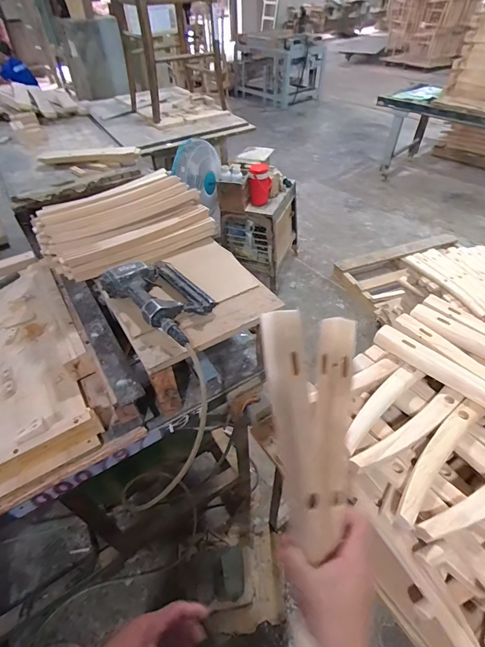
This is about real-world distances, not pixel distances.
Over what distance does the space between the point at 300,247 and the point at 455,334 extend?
199.5cm

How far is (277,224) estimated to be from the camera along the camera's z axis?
2.10m

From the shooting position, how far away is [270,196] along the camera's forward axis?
2.06 meters

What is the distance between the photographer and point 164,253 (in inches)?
36.95

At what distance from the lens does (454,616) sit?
524 millimetres

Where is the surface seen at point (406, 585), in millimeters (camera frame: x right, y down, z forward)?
(286, 457, 607)

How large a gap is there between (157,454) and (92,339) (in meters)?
0.75

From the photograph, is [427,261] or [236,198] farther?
[236,198]

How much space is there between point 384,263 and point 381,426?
80.31 inches

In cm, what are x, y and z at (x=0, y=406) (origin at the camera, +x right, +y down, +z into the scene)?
(-54.8, 18.7, 78.6)

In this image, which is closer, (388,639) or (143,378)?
(143,378)

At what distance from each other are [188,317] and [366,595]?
1.864ft

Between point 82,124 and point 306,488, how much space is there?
2.60 m

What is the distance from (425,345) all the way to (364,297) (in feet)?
5.14

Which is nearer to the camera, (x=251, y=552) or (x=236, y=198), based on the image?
(x=251, y=552)

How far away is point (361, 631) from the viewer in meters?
0.35

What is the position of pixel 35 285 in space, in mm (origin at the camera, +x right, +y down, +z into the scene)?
(-604, -111, 1015)

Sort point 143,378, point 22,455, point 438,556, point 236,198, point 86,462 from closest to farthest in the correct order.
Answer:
point 438,556 → point 22,455 → point 86,462 → point 143,378 → point 236,198

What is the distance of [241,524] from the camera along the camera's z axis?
4.598 feet

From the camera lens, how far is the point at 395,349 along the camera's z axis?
0.72m

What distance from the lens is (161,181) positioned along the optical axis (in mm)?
1009

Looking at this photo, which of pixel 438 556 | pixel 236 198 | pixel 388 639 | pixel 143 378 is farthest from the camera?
pixel 236 198

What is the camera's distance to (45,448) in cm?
67.5
